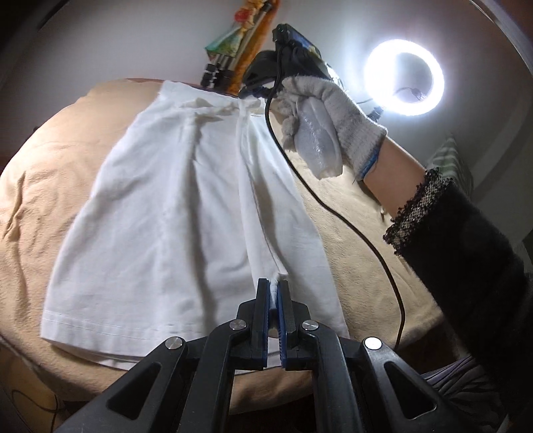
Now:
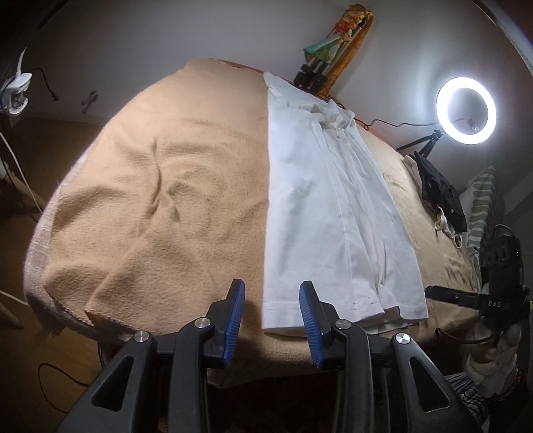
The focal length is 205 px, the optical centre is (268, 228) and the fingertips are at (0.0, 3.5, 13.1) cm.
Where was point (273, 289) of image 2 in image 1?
[47, 301]
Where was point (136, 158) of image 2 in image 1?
[10, 192]
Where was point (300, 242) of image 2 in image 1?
[93, 250]
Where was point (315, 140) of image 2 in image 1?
[179, 134]
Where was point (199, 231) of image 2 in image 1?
[27, 248]
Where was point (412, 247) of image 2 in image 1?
[321, 241]
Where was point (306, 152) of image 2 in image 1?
[152, 149]
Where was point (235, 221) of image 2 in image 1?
[51, 235]
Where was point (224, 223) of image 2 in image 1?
[44, 238]
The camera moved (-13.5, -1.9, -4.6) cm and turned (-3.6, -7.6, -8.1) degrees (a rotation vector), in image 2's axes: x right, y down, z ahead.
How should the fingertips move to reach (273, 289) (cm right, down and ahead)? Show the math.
In image 1: (47, 301)
Lens distortion: too large to triangulate
Depth by eye ≈ 13.1 cm
Right of the camera = (x - centre x) × depth / focal length = (273 - 268) × 13.1 / 205 = 0.3 cm
Down from the camera = (y - centre y) × depth / focal length = (289 - 228) × 13.1 / 205 = 3.9 cm
From the fingertips = (right, down, depth) - fingertips = (0.3, 3.9, 13.1) - (0.0, 3.5, 13.1) = (0.3, 0.4, 0.0) cm
Would the fingertips close on that exact spot? yes
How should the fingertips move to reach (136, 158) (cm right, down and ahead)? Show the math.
In image 1: (10, 192)
Lens distortion: too large to triangulate
Depth by eye ≈ 14.8 cm
Right of the camera ≈ -11.9 cm
Down from the camera ≈ -6.3 cm
From the fingertips = (right, down, depth) - fingertips = (-11.9, -6.3, 14.8) - (0.0, 3.5, 13.1) = (-11.9, -9.8, 1.7) cm
Would the fingertips close on that exact spot? no
